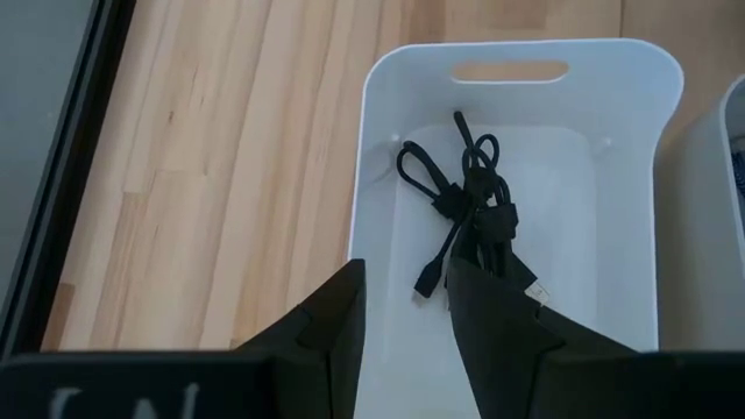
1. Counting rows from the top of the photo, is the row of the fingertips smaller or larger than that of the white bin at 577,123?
Larger.
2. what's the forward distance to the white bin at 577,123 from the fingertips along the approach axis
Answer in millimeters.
134 millimeters.
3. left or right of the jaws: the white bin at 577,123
right
